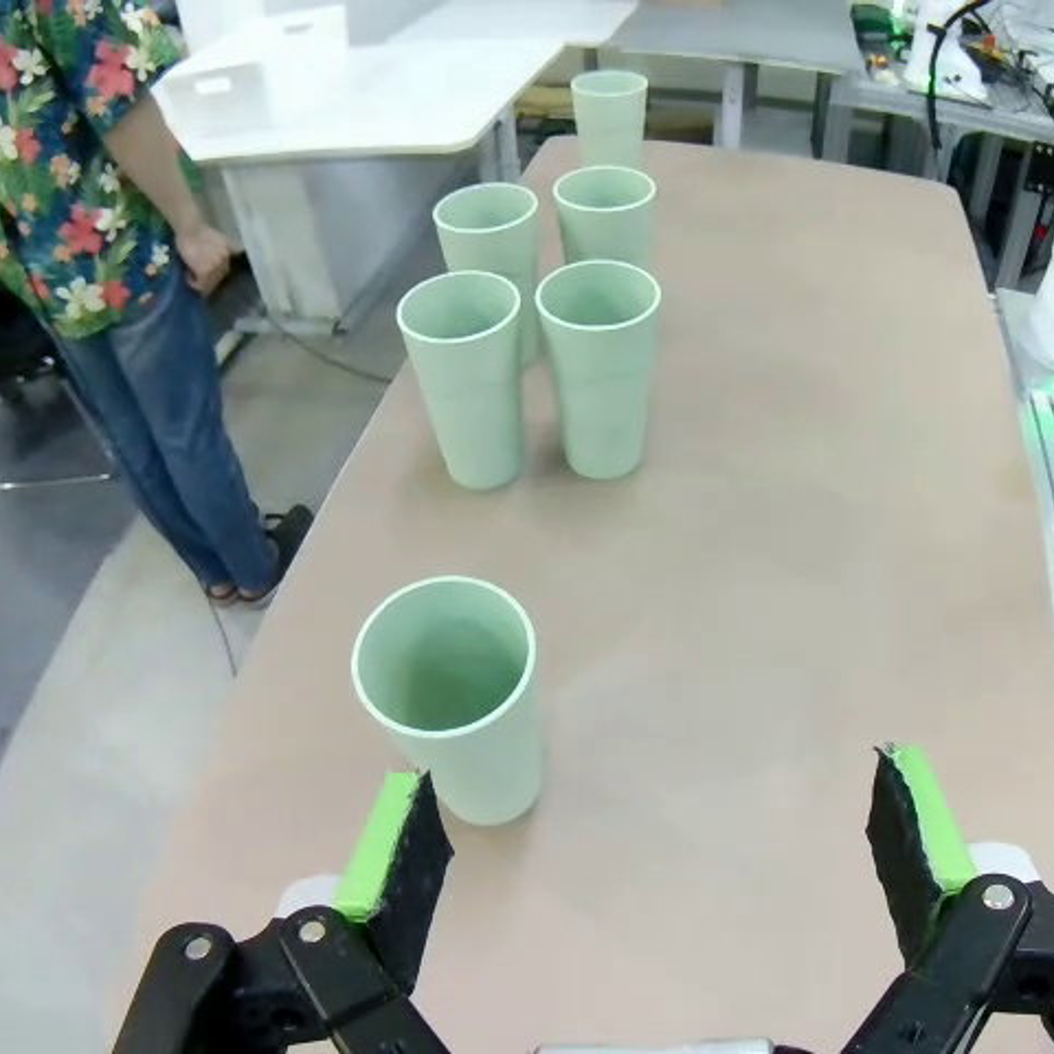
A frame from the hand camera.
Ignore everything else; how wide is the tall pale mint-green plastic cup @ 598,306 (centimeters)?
Something like 7.2 cm.
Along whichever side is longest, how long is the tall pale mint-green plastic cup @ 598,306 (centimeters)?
close to 17.4 cm
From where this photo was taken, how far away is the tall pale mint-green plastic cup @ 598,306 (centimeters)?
Roughly 59.4 cm.
